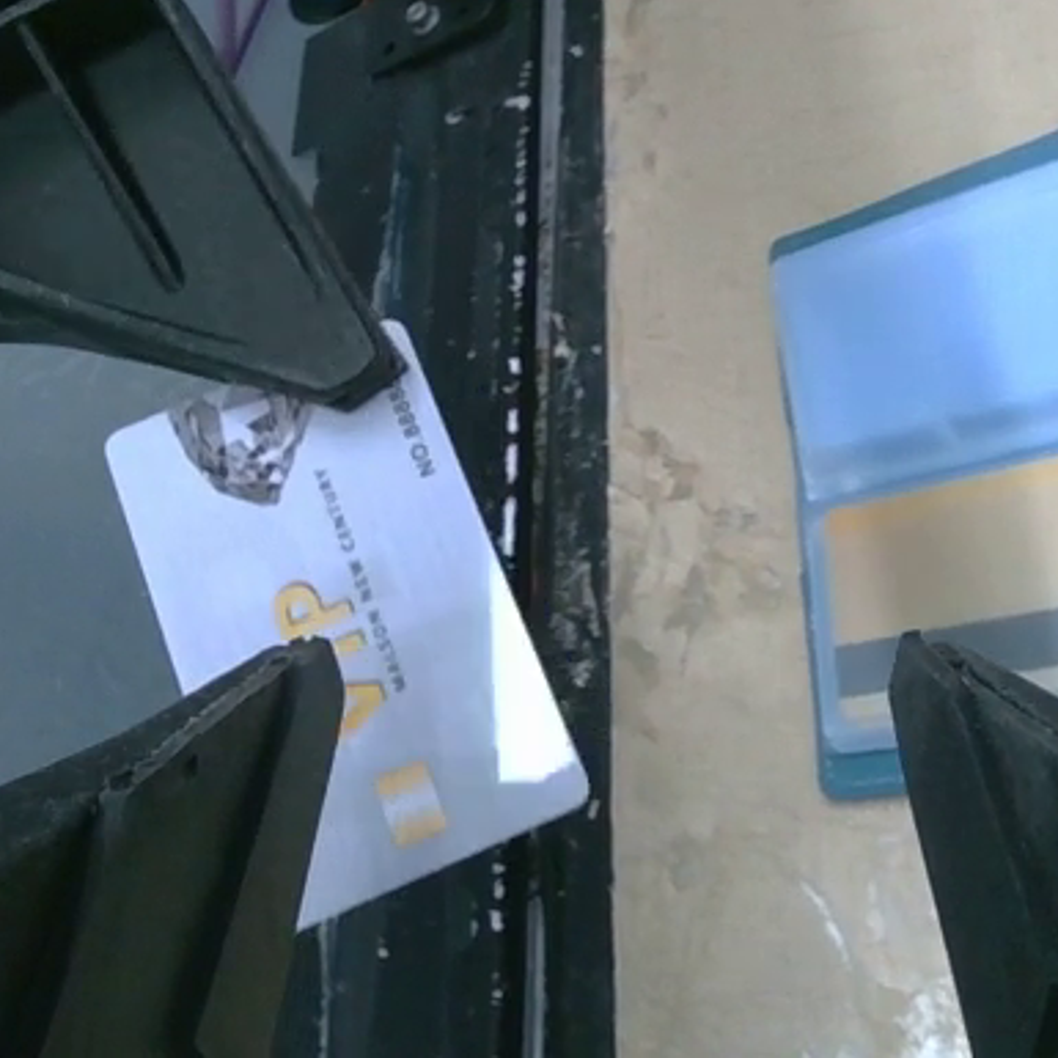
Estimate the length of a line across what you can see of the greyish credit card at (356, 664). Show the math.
Physical size ≈ 8.3 cm
Endpoints: (243, 387), (439, 865)
Size in the image = √((439 - 243)² + (865 - 387)²) = 517 px
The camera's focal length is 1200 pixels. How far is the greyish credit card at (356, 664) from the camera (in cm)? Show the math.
Depth = focal length · physical size / size in the image = 1200 · 8.3 / 517 = 19.3 cm
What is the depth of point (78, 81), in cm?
19.9
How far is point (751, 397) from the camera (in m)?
0.35
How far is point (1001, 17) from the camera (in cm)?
34.3
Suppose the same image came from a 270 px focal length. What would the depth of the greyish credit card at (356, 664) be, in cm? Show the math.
Depth = focal length · physical size / size in the image = 270 · 8.3 / 517 = 4.3 cm
